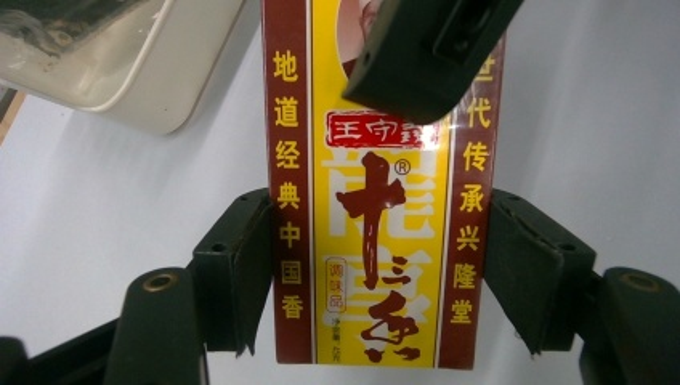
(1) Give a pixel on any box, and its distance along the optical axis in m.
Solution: (372, 225), 0.083 m
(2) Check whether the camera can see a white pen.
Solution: no
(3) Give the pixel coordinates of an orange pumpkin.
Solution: can't see any orange pumpkin
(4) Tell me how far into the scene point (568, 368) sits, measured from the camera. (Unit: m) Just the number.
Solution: 0.122
